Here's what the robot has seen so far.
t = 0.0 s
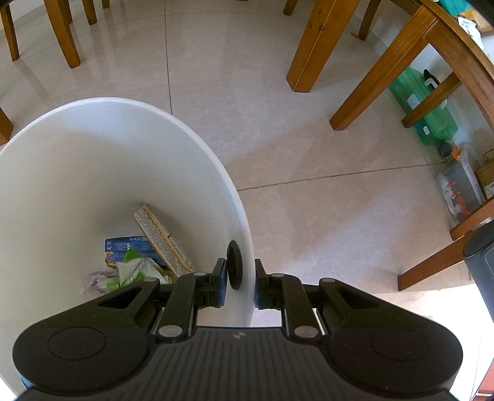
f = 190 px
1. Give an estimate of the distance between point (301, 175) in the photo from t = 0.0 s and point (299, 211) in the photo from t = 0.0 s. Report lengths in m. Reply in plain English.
Going straight from point (301, 175) in the photo from t = 0.0 s to point (299, 211) in the photo from t = 0.0 s covers 0.087m.
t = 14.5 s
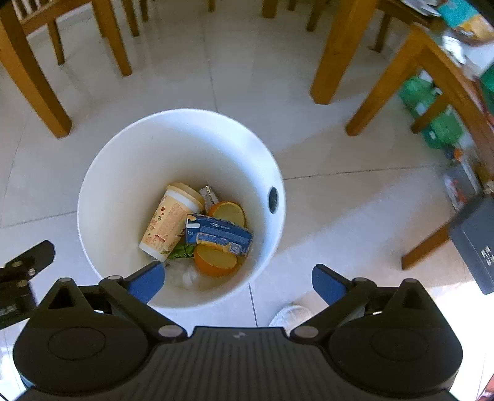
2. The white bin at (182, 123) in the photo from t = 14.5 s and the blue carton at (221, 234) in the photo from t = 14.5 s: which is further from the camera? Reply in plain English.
Given the white bin at (182, 123) in the photo from t = 14.5 s and the blue carton at (221, 234) in the photo from t = 14.5 s, the farther one from the lens is the blue carton.
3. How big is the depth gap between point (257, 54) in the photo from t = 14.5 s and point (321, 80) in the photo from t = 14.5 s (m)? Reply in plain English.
Measured from the camera, point (257, 54) in the photo from t = 14.5 s sits behind point (321, 80) in the photo from t = 14.5 s by 0.129m.
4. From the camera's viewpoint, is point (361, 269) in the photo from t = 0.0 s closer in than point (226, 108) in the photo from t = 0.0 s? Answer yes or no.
yes
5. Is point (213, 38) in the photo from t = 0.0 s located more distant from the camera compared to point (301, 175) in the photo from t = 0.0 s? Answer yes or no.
yes
